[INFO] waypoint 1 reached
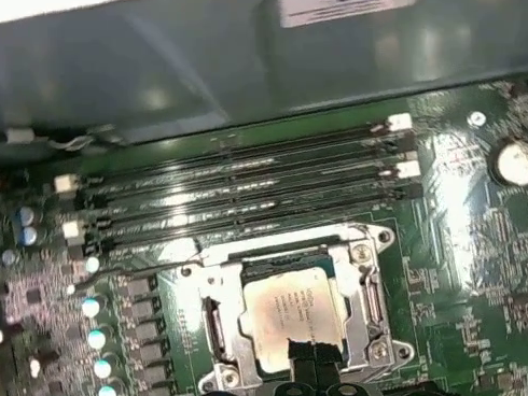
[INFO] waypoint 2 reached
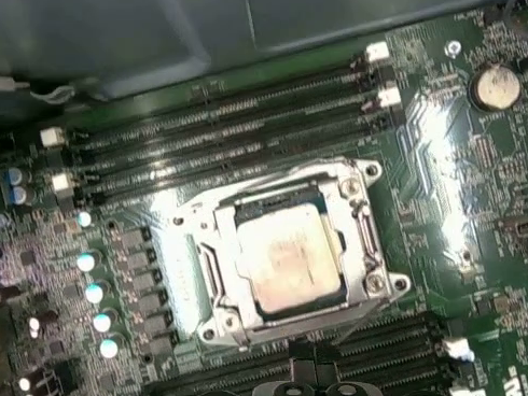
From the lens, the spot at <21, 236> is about 0.212 metres away.
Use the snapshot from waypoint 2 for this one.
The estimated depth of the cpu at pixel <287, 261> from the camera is 0.196 metres.
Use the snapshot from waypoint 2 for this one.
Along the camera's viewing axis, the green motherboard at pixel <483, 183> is 0.200 metres out.
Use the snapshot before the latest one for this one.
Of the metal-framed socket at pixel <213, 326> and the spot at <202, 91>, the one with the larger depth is the metal-framed socket at pixel <213, 326>.
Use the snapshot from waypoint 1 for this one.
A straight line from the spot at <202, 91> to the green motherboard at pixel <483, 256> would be 0.150 metres long.
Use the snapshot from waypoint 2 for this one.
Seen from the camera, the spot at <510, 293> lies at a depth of 0.200 metres.
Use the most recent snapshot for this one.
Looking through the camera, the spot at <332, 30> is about 0.191 metres away.
